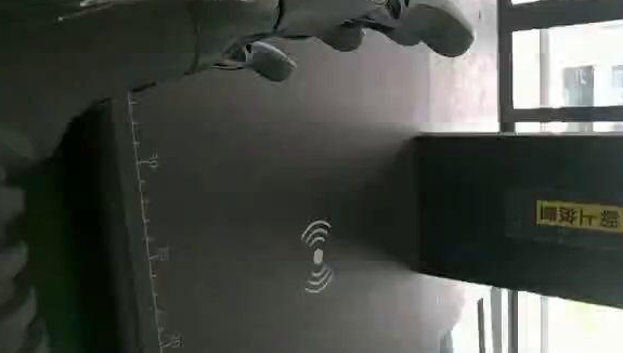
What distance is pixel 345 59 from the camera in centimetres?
39.9

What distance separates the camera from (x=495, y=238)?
432mm

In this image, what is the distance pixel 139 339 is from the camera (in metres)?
0.257

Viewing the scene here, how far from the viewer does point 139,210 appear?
25.1 centimetres

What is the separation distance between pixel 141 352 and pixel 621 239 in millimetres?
362

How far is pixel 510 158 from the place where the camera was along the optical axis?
0.415m

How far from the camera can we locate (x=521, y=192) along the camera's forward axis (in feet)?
1.350

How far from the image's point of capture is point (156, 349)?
263 millimetres

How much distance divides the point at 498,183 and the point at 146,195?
12.39 inches

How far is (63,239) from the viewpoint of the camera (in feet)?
0.774

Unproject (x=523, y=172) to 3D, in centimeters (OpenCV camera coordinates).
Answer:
(19.4, -0.3, 40.8)

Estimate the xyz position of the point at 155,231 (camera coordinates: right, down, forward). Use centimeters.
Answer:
(-8.1, 2.8, 25.4)

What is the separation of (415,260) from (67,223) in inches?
14.17

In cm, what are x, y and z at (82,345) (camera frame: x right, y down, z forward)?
(-11.3, 8.4, 24.5)

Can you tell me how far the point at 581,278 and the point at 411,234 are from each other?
6.74 inches

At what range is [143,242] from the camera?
0.255 metres
